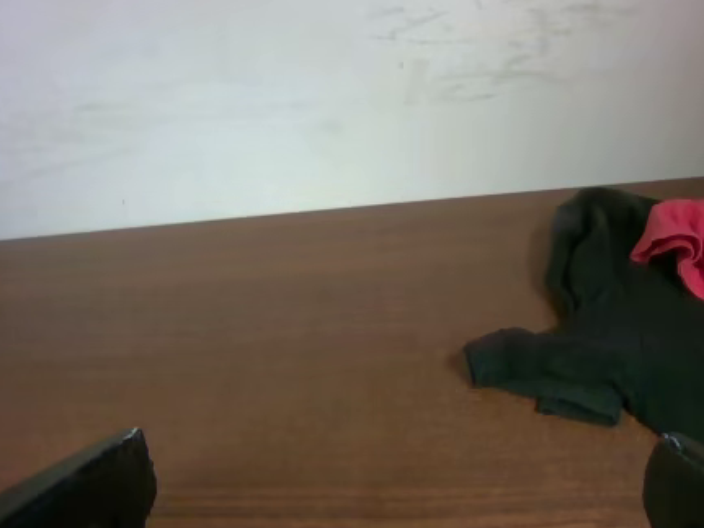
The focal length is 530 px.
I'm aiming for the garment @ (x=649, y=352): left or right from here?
right

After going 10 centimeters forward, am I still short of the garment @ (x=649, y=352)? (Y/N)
Y

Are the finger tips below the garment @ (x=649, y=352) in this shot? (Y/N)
Y

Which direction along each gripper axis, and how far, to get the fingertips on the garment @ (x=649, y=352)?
right 16.5 centimeters; down 12.9 centimeters; forward 22.5 centimeters

